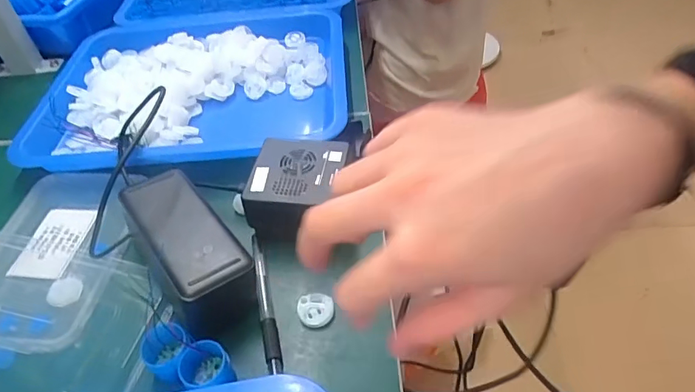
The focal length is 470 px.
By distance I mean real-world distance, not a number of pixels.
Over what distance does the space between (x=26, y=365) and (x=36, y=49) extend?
0.45m

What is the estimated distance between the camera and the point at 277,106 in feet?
1.67

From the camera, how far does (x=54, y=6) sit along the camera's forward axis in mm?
593

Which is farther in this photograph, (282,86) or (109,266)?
(282,86)

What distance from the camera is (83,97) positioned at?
52.0 centimetres

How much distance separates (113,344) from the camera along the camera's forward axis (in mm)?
332

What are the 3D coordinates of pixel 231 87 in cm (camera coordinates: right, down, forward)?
(-13.2, -12.4, 52.3)

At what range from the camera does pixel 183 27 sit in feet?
1.94

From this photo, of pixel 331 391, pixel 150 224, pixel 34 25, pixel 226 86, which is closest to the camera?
pixel 331 391

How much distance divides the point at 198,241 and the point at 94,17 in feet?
1.53

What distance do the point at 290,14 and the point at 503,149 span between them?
1.613 feet

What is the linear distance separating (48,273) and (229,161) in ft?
0.58

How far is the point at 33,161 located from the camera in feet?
1.42

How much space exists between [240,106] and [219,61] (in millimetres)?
73

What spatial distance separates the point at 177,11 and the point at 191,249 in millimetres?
426

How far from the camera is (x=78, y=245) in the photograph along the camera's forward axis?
38.7 centimetres

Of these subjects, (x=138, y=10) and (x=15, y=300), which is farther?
(x=138, y=10)

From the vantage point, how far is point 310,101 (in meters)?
0.51

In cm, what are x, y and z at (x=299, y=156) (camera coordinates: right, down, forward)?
(-4.1, -3.4, 39.0)

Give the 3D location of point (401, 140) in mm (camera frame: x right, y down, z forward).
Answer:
(21, -23, 190)

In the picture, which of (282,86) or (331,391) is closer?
(331,391)

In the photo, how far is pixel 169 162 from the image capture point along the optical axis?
0.45m

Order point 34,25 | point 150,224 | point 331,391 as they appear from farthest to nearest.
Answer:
1. point 34,25
2. point 150,224
3. point 331,391
